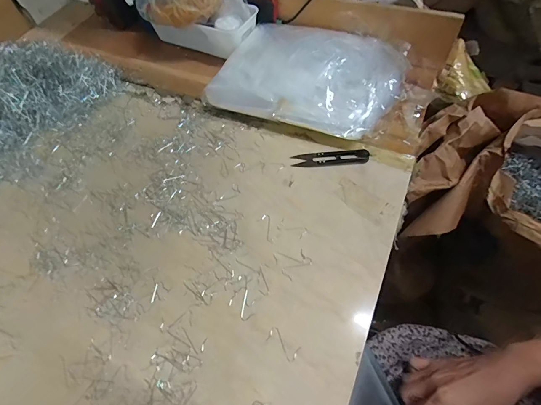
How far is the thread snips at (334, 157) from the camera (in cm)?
44.0
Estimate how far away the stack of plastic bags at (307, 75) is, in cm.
50.2
